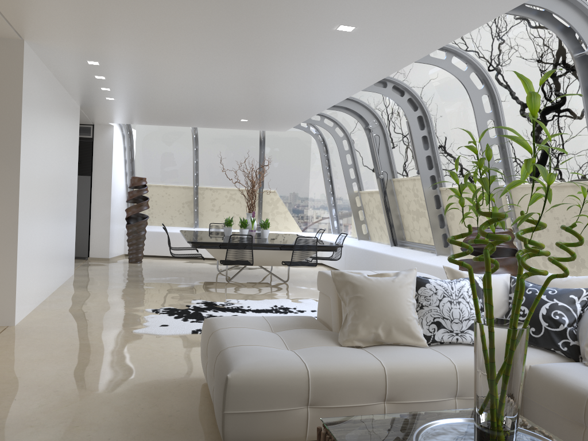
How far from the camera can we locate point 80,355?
14.3 ft

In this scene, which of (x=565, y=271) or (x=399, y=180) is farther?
(x=399, y=180)

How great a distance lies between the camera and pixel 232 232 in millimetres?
10414

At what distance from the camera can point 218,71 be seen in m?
6.00

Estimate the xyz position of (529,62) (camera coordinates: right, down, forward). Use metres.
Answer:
(2.42, -1.63, 5.24)

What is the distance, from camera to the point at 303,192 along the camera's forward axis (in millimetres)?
12237

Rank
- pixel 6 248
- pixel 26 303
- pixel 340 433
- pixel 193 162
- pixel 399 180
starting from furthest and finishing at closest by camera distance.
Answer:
pixel 193 162, pixel 399 180, pixel 26 303, pixel 6 248, pixel 340 433

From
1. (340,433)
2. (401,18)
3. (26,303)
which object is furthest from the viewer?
(26,303)

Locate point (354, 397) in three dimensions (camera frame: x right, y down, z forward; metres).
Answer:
(0.34, 0.98, 2.83)

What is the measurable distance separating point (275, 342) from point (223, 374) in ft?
1.99

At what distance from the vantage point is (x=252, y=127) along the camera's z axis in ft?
33.4

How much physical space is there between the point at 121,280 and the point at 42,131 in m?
3.11

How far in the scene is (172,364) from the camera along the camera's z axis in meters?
4.21

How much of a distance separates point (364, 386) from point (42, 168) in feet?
16.4

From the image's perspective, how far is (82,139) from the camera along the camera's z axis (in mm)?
10871

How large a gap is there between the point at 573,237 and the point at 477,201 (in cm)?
374

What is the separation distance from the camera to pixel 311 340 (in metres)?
3.34

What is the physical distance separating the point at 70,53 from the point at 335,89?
10.4 ft

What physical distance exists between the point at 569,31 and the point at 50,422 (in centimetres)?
493

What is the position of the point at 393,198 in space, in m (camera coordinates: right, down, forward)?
(1.74, -0.39, 8.95)

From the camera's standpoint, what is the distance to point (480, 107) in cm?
592

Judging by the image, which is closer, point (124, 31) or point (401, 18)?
point (401, 18)
